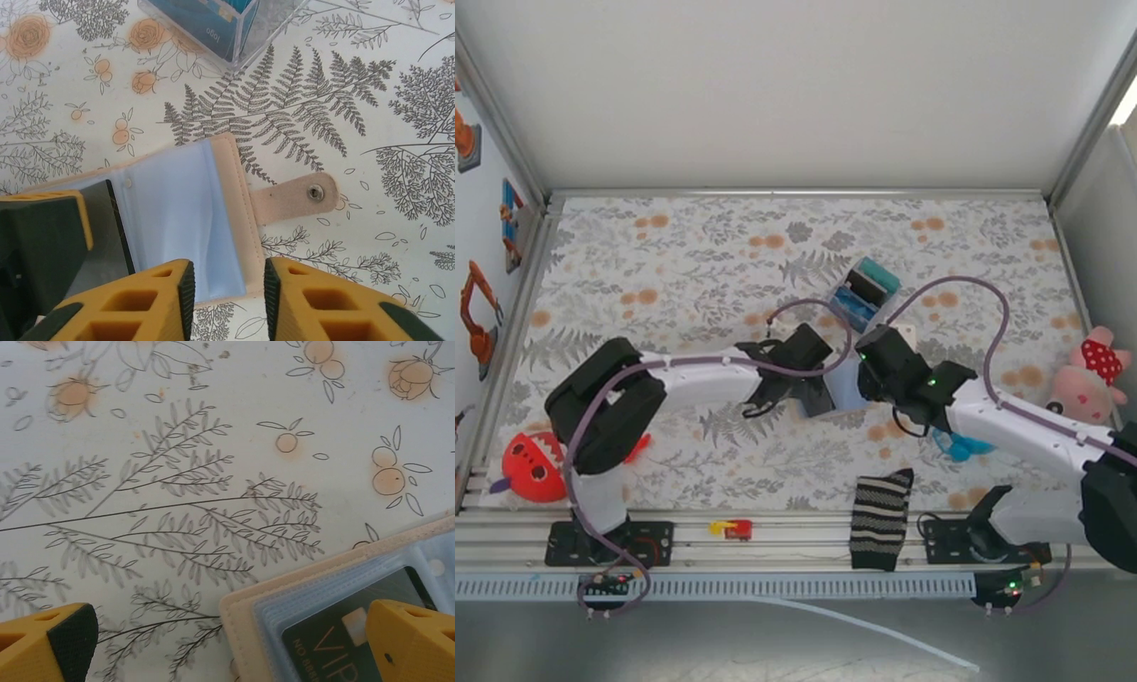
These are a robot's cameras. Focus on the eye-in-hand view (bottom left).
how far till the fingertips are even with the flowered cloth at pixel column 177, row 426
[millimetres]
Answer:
48 millimetres
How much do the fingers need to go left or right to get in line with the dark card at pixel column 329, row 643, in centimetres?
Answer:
right: 3.4 centimetres
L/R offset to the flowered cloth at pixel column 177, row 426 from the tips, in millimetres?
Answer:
left: 22 millimetres
